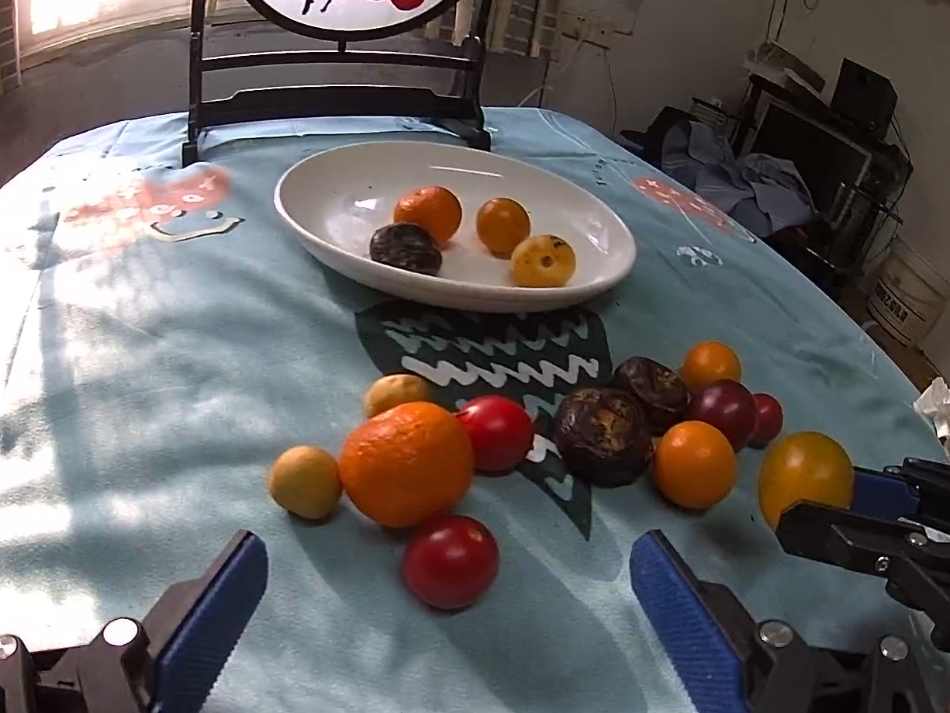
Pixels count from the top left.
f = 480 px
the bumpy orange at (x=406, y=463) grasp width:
1.7 in
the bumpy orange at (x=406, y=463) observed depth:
5.7 in
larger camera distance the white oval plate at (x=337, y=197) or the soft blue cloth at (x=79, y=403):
the white oval plate
